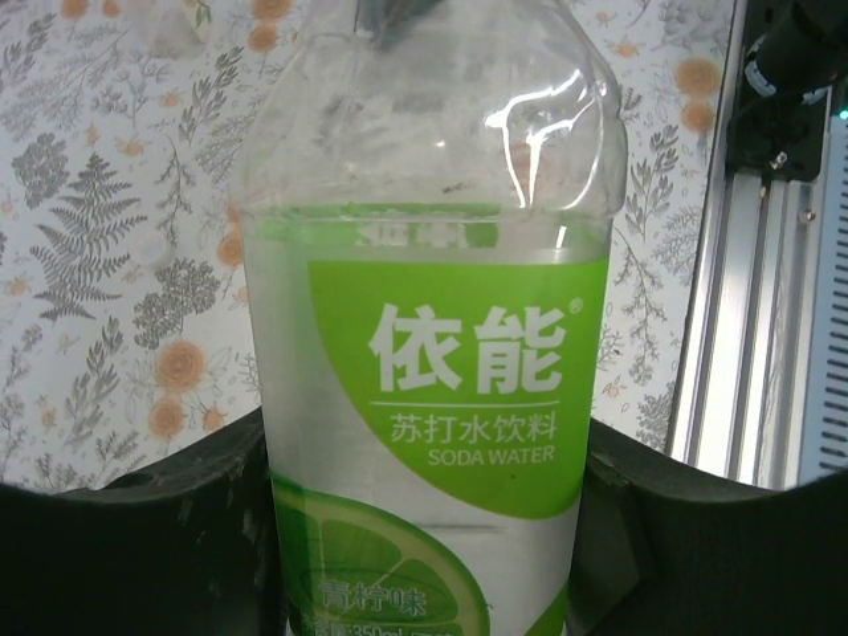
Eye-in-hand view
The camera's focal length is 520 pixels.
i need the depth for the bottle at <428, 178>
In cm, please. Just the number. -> 6.5
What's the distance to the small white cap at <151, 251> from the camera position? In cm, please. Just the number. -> 44.4
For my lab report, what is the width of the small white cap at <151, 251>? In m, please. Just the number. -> 0.032
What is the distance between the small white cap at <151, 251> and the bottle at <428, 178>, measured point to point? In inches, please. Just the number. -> 17.5
